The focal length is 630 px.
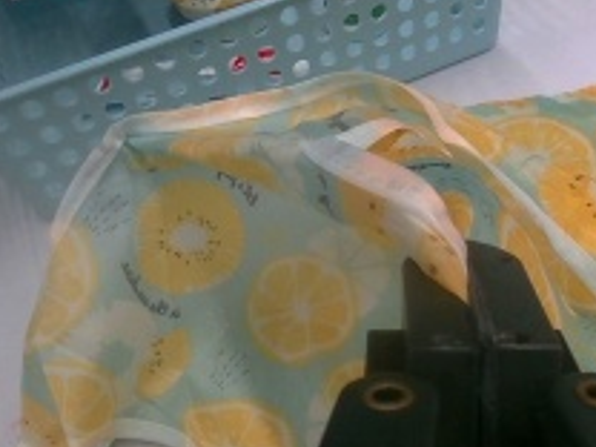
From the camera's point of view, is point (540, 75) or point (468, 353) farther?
point (540, 75)

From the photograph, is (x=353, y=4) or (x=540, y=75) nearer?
(x=353, y=4)

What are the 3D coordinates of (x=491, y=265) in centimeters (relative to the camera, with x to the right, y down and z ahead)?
(3.5, 0.7, 10.7)

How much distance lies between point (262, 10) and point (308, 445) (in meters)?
0.187

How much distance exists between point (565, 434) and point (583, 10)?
0.372 metres

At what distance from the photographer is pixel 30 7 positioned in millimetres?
456

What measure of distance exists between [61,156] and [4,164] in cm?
2.3

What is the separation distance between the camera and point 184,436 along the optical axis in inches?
9.46

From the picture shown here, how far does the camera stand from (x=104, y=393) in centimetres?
23.3

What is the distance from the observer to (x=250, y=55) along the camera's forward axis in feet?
0.999

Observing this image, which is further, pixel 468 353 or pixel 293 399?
pixel 293 399

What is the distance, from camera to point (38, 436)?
0.246 metres

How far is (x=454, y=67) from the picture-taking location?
0.357m

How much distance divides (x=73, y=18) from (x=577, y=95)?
332 mm

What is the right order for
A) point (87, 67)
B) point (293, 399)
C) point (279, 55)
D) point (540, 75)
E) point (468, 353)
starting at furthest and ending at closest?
point (540, 75), point (279, 55), point (87, 67), point (293, 399), point (468, 353)

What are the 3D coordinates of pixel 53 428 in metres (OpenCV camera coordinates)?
(-0.088, 0.076, 0.241)

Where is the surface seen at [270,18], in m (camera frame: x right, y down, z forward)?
(-0.011, -0.092, 0.293)

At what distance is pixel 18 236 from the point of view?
1.129 feet

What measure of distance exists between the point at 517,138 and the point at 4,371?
0.261 metres

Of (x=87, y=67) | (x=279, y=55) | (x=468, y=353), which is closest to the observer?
(x=468, y=353)

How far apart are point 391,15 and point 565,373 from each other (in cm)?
26.8

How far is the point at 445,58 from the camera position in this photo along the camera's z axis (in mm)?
349

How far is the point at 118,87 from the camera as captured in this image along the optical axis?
0.963 feet
